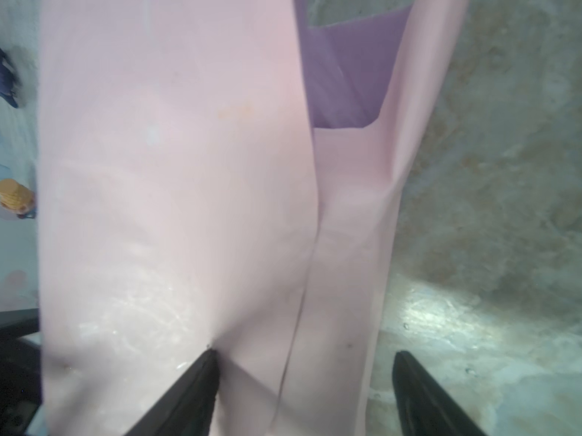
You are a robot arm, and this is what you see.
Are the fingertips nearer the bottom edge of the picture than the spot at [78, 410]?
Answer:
No.
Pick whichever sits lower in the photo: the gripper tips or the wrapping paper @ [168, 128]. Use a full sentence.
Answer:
In the photo, the gripper tips appear lower than the wrapping paper @ [168, 128].
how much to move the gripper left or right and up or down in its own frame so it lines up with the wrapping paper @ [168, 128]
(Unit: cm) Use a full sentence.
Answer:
It's 4.2 cm to the left and 7.8 cm up in the gripper's frame.
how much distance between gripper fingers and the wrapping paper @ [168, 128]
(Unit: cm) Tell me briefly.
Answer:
Around 9.0 cm, I'd say.
